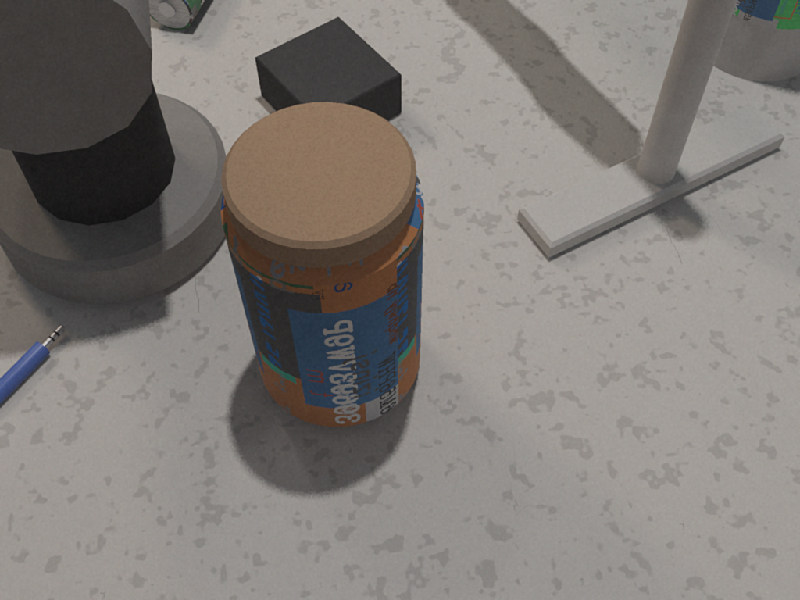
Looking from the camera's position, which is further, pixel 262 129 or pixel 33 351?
pixel 33 351

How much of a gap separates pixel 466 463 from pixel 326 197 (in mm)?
157

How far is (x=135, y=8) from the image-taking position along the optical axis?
14.26 inches

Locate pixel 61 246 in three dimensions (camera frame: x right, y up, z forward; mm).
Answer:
(-166, 26, 460)

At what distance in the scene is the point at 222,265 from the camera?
496 mm

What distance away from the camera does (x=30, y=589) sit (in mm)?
401

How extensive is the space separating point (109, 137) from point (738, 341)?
318 millimetres

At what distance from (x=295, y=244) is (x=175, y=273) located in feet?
0.558

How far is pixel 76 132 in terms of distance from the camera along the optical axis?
39.5 cm

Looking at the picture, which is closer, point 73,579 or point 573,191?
point 73,579

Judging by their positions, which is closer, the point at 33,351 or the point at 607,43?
the point at 33,351

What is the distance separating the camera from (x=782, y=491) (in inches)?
16.70

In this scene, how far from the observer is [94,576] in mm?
404

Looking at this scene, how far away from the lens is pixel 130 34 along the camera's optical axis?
0.360 meters

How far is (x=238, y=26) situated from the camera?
1.973 feet

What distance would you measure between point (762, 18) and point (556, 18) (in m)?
0.128

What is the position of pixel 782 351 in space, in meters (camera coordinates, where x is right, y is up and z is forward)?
(0.189, -0.025, 0.465)
